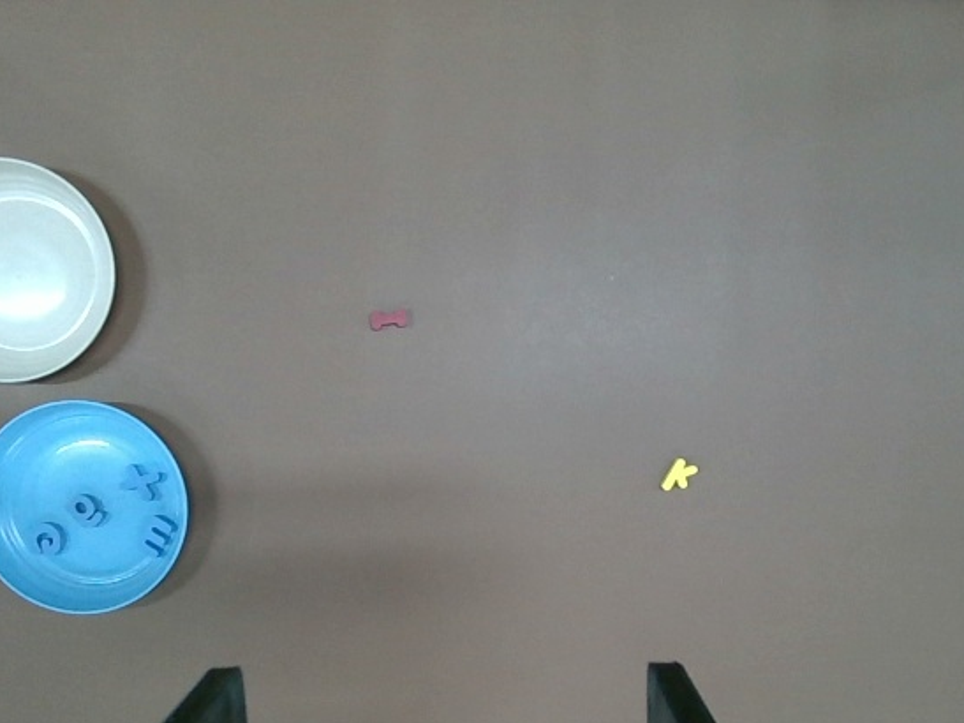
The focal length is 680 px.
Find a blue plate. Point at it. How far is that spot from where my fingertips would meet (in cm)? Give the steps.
Where the fingertips would meet: at (448, 674), depth ≈ 16.4 cm
Blue plate: at (76, 492), depth ≈ 63.7 cm
Ahead = object depth - fingertip depth = 63.7 - 16.4 = 47.3 cm
Right of the fingertips ≈ -38.2 cm
Down from the fingertips ≈ 0.3 cm
Distance = √(ahead² + right² + down²) = √(47.3² + (-38.2)² + 0.3²) = 60.8 cm
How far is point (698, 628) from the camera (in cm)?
65.8
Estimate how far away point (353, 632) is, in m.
0.655
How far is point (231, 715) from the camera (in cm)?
14.2
